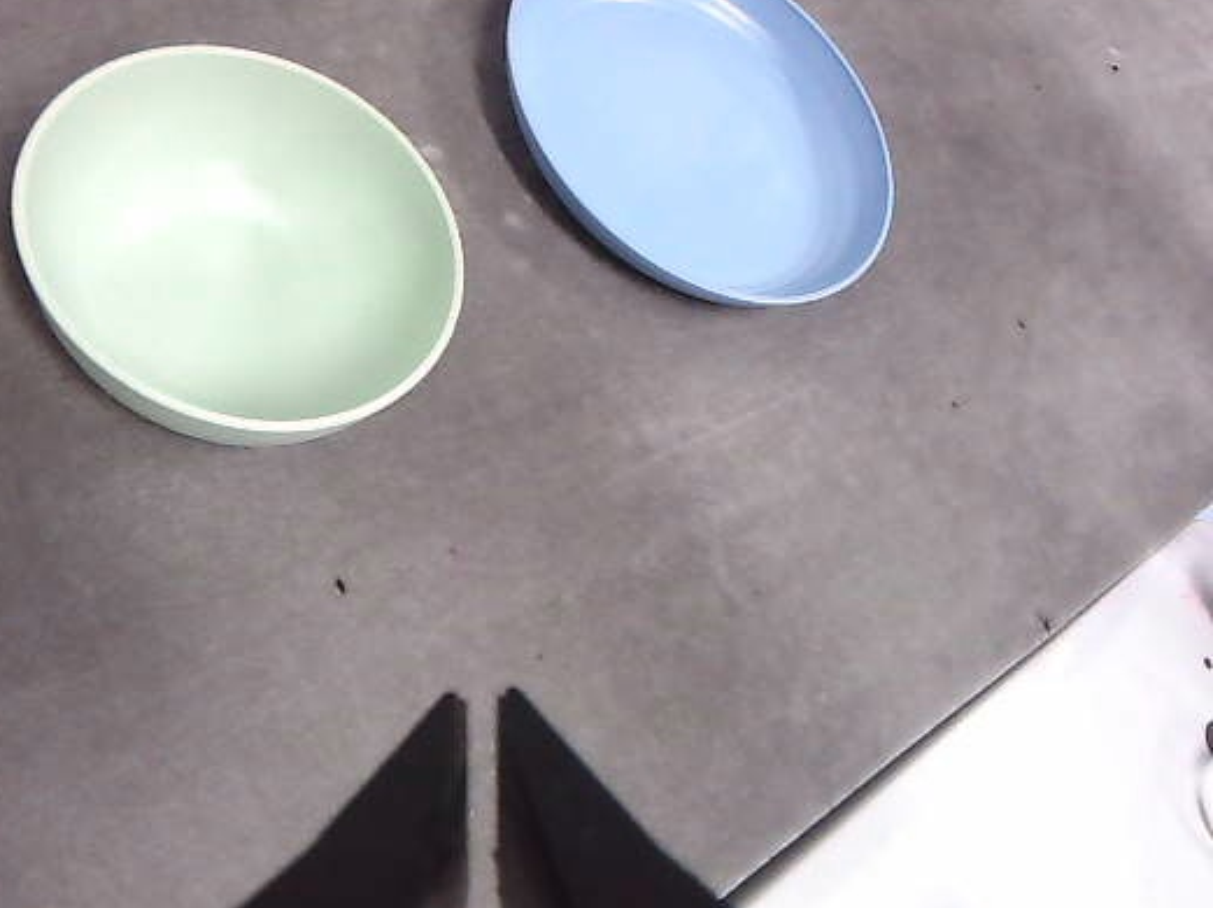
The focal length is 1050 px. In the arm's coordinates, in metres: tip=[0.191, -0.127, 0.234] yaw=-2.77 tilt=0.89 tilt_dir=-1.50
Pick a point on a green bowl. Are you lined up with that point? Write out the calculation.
Green bowl: pixel (236, 240)
Spot straight below the gripper: (234, 905)
Gap right in the image ≈ -0.025 m
Gap up in the image ≈ 0.216 m
Image right, in the arm's axes = (cos(yaw), sin(yaw)) = (cos(-2.77), sin(-2.77)) = (-0.932, -0.363)
Image up, in the arm's axes = (-sin(yaw), cos(yaw)) = (0.363, -0.932)
Move = gap right × image right + gap up × image up = -0.025 × (-0.932, -0.363) + 0.216 × (0.363, -0.932) = (0.102, -0.192) m
Goal = tip + move = (0.191, -0.127) + (0.102, -0.192) = (0.293, -0.319) m
Length of the move = √(0.102² + (-0.192)²) = 0.217 m
Lined up (within 0.02 m)? 0.217 ≥ 0.02, so no
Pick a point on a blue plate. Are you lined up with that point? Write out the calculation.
Blue plate: pixel (701, 115)
Spot straight below the gripper: (234, 905)
Gap right in the image ≈ 0.180 m
Gap up in the image ≈ 0.352 m
Image right, in the arm's axes = (cos(yaw), sin(yaw)) = (cos(-2.77), sin(-2.77)) = (-0.932, -0.363)
Image up, in the arm's axes = (-sin(yaw), cos(yaw)) = (0.363, -0.932)
Move = gap right × image right + gap up × image up = 0.180 × (-0.932, -0.363) + 0.352 × (0.363, -0.932) = (-0.040, -0.393) m
Goal = tip + move = (0.191, -0.127) + (-0.040, -0.393) = (0.151, -0.520) m
Length of the move = √((-0.040)² + (-0.393)²) = 0.395 m
Lined up (within 0.02 m)? 0.395 ≥ 0.02, so no
